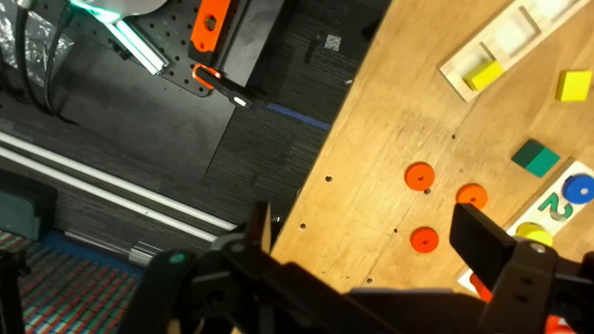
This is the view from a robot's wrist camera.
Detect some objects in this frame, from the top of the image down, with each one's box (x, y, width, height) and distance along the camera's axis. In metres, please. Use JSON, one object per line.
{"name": "black pegboard", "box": [35, 0, 213, 97], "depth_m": 0.509}
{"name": "clear plastic bag", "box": [0, 0, 74, 86], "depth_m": 0.519}
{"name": "orange metal bracket", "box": [190, 0, 43, 65], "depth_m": 0.494}
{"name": "yellow wooden block", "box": [463, 61, 41, 29], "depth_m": 0.372}
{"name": "yellow wooden block", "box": [556, 71, 37, 31], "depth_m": 0.386}
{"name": "green wooden block", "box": [512, 139, 48, 39], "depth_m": 0.396}
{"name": "orange round disc", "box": [405, 162, 30, 29], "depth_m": 0.438}
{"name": "orange round disc", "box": [410, 227, 29, 26], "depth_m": 0.468}

